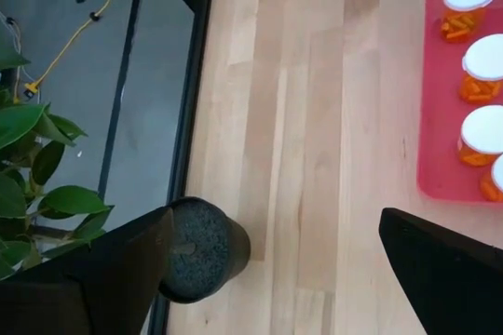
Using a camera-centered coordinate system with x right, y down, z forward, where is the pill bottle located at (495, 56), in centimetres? (24.0, -10.8, 28.1)
